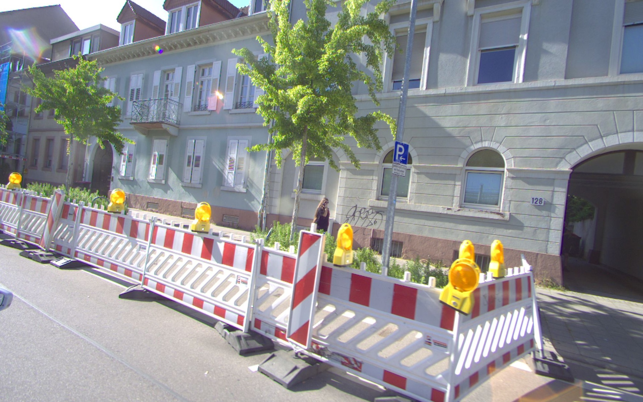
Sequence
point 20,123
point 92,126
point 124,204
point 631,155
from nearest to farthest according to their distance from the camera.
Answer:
point 631,155, point 92,126, point 124,204, point 20,123

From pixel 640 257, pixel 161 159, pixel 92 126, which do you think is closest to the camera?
pixel 640 257

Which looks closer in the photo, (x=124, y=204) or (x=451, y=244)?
(x=451, y=244)

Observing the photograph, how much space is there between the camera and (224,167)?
14647 mm

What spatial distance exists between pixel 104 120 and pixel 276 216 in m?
7.96

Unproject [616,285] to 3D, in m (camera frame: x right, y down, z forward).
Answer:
(8.96, 2.23, 10.09)

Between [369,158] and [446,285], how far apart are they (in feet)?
19.7

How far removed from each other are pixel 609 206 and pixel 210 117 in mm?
20032

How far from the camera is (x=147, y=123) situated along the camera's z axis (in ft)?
53.0

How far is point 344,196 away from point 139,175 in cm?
1229

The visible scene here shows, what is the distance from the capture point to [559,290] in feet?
27.3

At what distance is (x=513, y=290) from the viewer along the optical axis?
3604 millimetres

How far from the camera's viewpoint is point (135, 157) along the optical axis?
59.0 ft

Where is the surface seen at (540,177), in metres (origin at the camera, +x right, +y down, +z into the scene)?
(5.78, -0.84, 8.79)

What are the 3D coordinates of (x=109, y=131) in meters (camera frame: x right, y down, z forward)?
(-8.59, -3.06, 13.31)

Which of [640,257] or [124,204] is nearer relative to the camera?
[640,257]

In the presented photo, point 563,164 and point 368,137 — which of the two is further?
point 563,164

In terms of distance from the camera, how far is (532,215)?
8860mm

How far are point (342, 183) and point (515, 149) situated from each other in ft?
17.6

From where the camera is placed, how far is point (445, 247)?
986cm

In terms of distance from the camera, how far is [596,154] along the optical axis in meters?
8.50

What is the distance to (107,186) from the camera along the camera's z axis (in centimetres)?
1959

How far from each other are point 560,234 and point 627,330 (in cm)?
322
